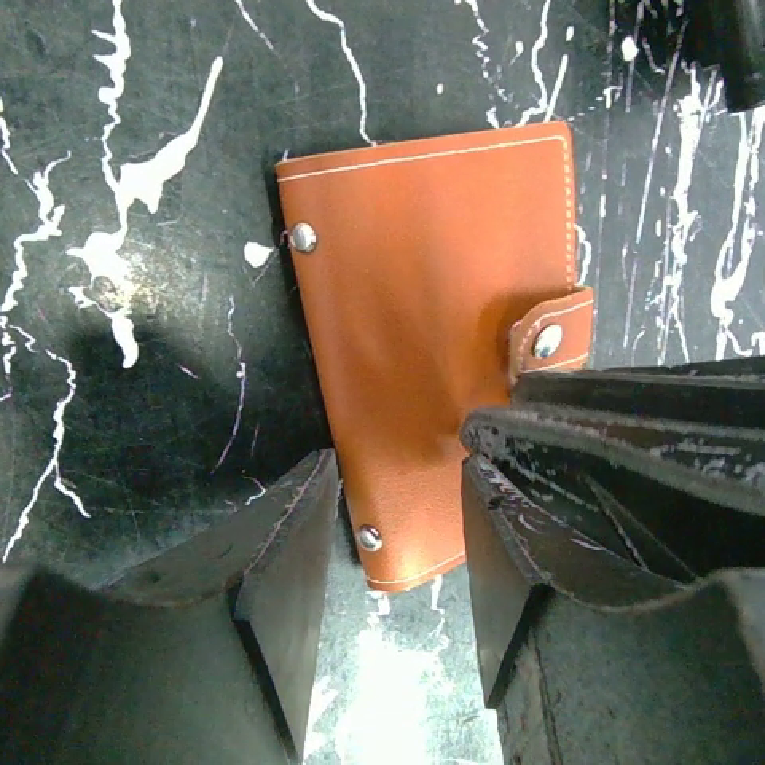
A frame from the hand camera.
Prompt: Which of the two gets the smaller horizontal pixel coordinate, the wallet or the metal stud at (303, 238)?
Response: the metal stud

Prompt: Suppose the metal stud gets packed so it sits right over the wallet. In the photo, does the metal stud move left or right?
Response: right

